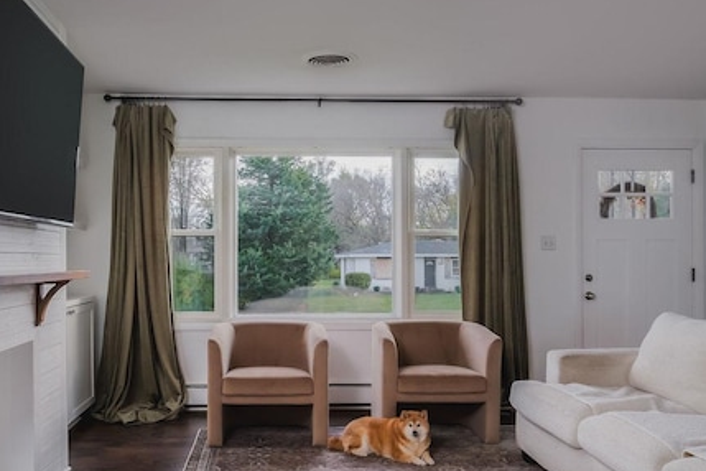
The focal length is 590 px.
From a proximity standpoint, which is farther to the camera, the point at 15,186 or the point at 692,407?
the point at 692,407

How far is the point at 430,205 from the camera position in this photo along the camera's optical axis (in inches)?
186

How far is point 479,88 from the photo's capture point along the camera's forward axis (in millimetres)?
4423

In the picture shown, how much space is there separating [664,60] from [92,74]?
369 centimetres

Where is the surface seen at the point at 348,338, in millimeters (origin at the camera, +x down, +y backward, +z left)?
(792, -4496, 43)

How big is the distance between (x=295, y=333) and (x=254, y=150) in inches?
58.7

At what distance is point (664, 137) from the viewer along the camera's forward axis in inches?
189

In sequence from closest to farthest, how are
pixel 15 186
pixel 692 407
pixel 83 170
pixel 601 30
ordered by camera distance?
pixel 15 186 < pixel 692 407 < pixel 601 30 < pixel 83 170

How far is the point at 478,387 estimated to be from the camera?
11.7 ft

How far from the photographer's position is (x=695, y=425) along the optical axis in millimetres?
2395

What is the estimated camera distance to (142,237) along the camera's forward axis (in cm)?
420

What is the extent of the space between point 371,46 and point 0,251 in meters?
2.25

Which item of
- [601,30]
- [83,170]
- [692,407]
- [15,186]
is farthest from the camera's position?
[83,170]

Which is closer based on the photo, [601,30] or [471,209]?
[601,30]

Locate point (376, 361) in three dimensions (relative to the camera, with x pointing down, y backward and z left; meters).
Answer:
(0.82, -3.80, -0.14)

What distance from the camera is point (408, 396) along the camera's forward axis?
3555 millimetres

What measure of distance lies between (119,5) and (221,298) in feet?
7.39

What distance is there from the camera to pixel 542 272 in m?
4.65

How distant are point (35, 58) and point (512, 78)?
3.05m

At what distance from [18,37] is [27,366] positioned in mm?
1436

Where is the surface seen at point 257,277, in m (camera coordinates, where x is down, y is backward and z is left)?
(0.33, -4.57, 0.75)

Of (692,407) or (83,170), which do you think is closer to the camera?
(692,407)

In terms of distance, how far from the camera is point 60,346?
2933mm
